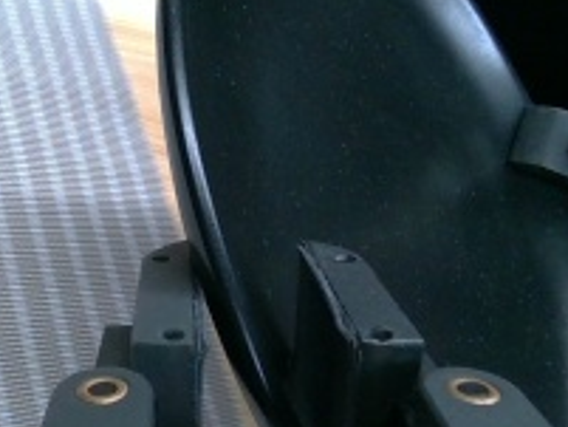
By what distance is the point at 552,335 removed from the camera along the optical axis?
0.711ft

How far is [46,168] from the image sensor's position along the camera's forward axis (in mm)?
222

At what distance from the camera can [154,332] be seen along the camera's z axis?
7.7 centimetres

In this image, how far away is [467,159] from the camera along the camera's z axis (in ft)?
0.755

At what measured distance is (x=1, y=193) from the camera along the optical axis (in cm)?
20.2

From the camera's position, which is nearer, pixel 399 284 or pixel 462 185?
pixel 399 284

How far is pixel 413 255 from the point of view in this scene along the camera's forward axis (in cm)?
19.4

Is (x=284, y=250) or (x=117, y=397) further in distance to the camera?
(x=284, y=250)

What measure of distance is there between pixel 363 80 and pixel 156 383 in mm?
154

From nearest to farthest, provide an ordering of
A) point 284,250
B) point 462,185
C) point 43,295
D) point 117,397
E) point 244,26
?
point 117,397
point 284,250
point 244,26
point 43,295
point 462,185

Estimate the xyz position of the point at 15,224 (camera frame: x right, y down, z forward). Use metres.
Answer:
(-0.092, 0.004, 0.200)

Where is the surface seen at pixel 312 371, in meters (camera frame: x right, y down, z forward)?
(0.004, 0.024, 0.092)

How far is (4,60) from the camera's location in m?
0.234

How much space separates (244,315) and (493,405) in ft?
0.119

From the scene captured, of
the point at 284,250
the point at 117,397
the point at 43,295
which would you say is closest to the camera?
the point at 117,397

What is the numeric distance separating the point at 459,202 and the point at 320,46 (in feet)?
0.234

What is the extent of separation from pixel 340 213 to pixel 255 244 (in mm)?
48

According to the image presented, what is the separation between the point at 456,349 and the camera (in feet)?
0.615

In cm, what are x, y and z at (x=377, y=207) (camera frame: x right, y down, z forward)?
(2.7, -0.1, 19.2)

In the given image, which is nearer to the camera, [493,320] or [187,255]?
[187,255]

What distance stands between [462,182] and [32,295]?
0.497ft

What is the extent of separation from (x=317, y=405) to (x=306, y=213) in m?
0.083

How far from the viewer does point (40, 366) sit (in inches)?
7.12
